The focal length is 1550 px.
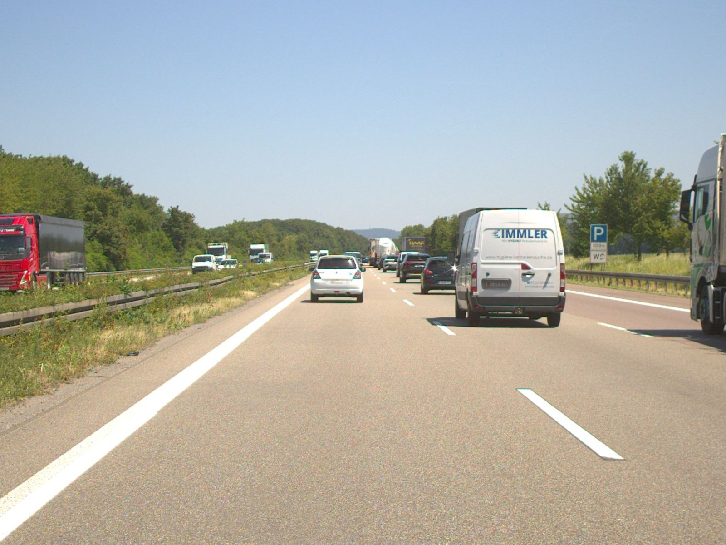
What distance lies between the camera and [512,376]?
19874 millimetres

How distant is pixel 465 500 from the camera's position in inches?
385

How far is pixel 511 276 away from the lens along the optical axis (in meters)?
31.4

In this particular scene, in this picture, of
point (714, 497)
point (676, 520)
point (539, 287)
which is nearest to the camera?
point (676, 520)

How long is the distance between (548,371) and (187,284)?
63.6ft

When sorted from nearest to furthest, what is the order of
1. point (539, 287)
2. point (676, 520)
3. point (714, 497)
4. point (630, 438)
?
point (676, 520)
point (714, 497)
point (630, 438)
point (539, 287)

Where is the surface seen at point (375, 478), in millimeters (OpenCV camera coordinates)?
(81, 1400, 10640)

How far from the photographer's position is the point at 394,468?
36.5ft

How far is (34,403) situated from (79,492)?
6373mm

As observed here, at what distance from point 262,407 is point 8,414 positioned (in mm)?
2477

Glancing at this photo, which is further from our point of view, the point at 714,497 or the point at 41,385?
the point at 41,385

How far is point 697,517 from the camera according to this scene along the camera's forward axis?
9.21 meters

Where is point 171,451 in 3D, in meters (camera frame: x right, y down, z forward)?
(-1.48, 1.37, 12.01)

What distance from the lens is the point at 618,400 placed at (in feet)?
54.3

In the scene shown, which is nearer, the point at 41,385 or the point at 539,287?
the point at 41,385

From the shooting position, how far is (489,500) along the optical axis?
969cm

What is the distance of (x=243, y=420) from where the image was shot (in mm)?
14396

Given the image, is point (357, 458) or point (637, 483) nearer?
point (637, 483)

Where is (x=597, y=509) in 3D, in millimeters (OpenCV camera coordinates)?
(1422, 1426, 9416)

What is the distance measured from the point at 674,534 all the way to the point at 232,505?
2.67 meters

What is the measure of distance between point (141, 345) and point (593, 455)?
44.6 feet

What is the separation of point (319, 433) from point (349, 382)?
5.14 metres

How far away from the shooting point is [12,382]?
16837mm
